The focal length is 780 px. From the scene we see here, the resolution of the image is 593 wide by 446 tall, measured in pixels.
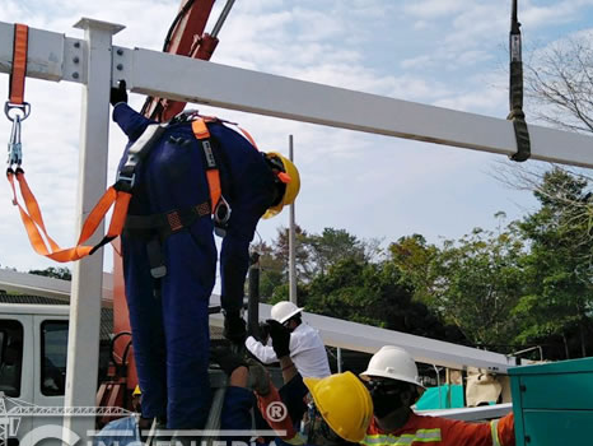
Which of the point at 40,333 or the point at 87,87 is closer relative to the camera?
the point at 87,87

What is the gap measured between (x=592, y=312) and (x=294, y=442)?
21.0m

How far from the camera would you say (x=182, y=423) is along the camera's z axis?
295 cm

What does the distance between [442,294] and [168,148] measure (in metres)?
23.2

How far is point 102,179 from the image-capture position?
3.00 m

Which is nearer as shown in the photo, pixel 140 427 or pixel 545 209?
pixel 140 427

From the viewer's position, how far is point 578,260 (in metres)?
21.2

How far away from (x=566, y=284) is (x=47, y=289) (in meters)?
17.6

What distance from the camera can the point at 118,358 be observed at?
5.70 m

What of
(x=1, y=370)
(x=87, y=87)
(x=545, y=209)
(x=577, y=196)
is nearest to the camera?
(x=87, y=87)

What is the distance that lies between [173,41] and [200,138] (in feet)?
11.1

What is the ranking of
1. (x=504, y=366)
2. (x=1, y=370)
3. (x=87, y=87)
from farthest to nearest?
(x=504, y=366)
(x=1, y=370)
(x=87, y=87)

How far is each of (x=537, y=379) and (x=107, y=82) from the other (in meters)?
2.20

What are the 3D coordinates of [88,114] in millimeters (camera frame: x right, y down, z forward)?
(-790, -415, 2988)

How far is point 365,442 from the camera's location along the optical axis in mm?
4069

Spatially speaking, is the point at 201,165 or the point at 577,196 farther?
the point at 577,196

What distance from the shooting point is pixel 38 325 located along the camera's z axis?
528 cm

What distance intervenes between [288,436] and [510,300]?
71.1 feet

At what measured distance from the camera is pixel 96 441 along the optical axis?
12.8ft

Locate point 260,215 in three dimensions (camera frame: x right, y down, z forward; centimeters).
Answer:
(-16, -3, 350)

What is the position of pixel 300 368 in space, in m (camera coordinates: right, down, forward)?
(0.03, 1.03, 5.62)

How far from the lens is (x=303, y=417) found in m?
5.08

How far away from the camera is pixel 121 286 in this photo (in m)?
5.69
